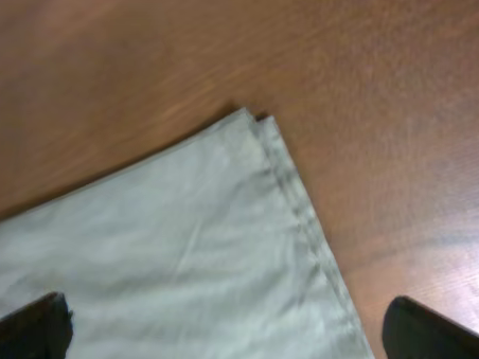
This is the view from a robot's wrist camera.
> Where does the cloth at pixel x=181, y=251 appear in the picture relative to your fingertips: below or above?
above
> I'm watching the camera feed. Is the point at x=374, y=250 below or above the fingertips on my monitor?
above
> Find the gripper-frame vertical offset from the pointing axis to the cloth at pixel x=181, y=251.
down 9.4 centimeters
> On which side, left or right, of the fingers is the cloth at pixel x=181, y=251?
left
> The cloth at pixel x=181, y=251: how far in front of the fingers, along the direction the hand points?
~16.1 centimeters
